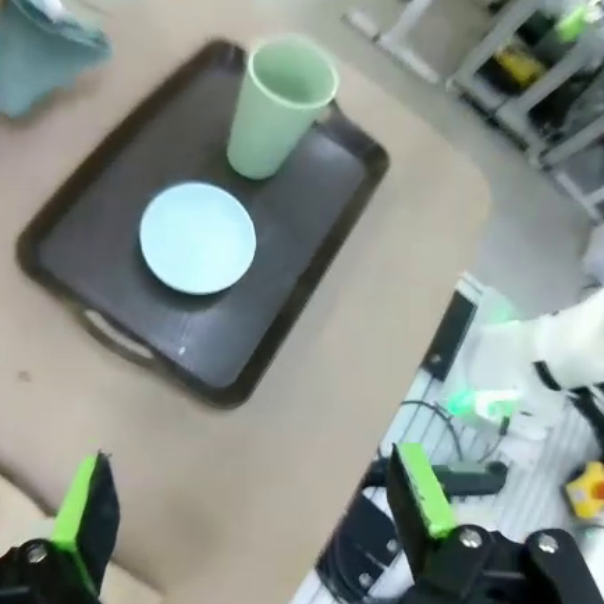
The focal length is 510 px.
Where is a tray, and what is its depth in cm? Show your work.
Pixel: (216, 343)
Endpoints: (96, 149), (316, 284)
Size in the image = sqrt((316 - 96)^2 + (284 - 149)^2) = 258 px
Physical size: about 28.7 cm
Distance from the camera = focal length * physical size / size in the image = 510 * 28.7 / 258 = 56.7 cm
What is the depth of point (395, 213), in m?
0.64
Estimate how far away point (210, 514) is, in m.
0.48
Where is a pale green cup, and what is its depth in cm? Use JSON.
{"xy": [290, 82], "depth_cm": 48.5}
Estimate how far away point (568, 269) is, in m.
2.01
